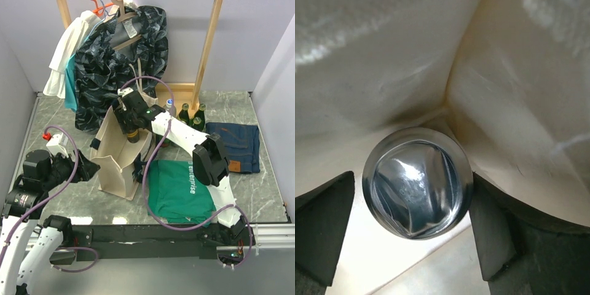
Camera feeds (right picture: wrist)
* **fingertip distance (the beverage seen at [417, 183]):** 37 mm
